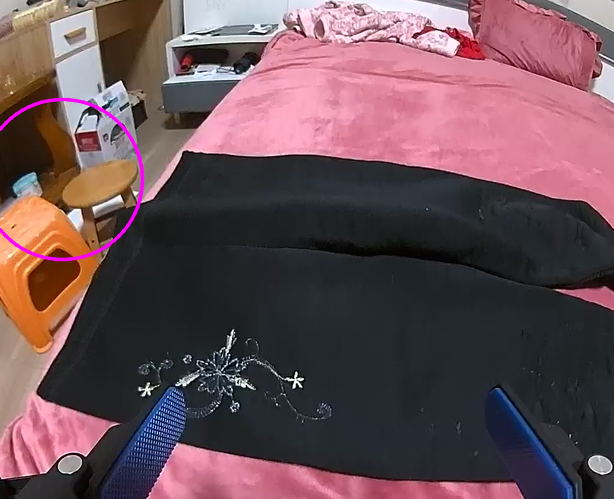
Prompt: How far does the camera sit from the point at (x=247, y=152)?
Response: I'd say 529 millimetres.

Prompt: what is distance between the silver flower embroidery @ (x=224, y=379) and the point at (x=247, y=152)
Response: I'd say 364 millimetres.

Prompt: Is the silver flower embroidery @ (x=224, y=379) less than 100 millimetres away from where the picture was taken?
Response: No

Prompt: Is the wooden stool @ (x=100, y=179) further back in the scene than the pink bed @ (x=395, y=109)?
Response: Yes

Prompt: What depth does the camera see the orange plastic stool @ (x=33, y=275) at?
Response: 744 millimetres from the camera.

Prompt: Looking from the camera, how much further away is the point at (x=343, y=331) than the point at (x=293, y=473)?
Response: The point at (x=343, y=331) sits 76 millimetres further back.

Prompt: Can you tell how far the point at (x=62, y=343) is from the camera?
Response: It's roughly 270 millimetres from the lens.

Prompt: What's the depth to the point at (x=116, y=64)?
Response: Maybe 1777 millimetres.

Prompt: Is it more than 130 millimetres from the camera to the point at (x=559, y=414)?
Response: Yes

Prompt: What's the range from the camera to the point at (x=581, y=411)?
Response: 226 millimetres, roughly.

